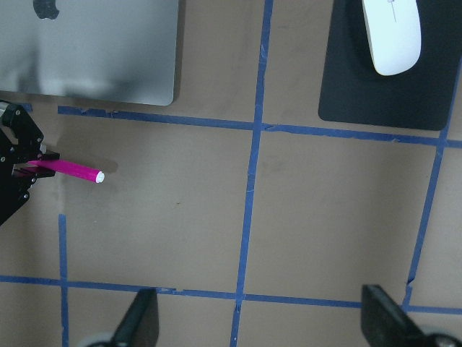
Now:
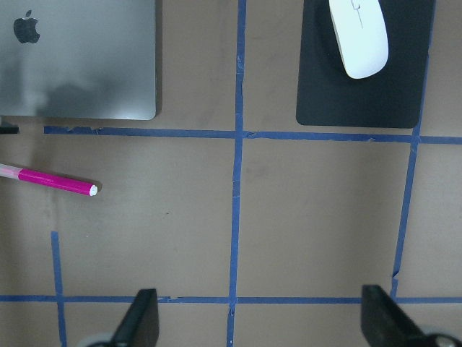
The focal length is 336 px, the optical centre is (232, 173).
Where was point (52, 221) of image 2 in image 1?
[60, 204]
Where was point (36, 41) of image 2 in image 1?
[55, 17]
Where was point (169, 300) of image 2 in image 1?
[174, 292]
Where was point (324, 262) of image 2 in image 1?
[336, 264]
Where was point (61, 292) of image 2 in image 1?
[66, 276]
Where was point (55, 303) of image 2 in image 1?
[59, 287]
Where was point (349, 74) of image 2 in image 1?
[377, 70]
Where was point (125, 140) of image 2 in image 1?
[140, 125]
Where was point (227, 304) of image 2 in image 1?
[234, 300]
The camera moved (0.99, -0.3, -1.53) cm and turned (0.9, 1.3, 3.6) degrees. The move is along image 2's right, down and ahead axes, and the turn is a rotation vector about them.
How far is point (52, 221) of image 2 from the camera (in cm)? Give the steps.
Same point in image 1: (60, 204)
Lens distortion: small
Without the rotation = (60, 204) rotated by (-0.9, -1.3, -3.6) degrees = (52, 221)
Parallax in x = 52 - 52 = 0 px, too small to triangulate
Depth by eye ≈ 45.4 cm
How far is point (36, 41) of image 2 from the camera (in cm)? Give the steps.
Same point in image 1: (55, 17)
Lens distortion: small
Without the rotation = (55, 17) rotated by (-0.9, -1.3, -3.6) degrees = (37, 33)
Parallax in y = 33 - 41 = -8 px, too small to triangulate
Depth by eye ≈ 39.9 cm
